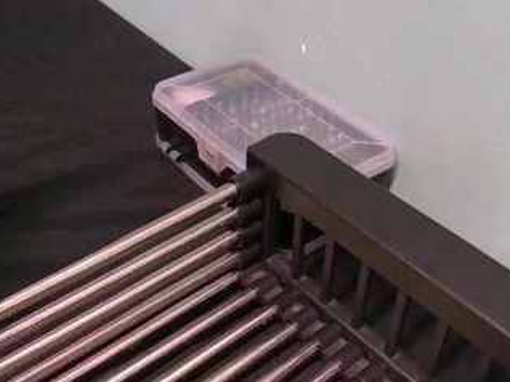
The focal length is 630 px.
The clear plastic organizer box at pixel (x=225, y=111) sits 16.5 inches from the camera.
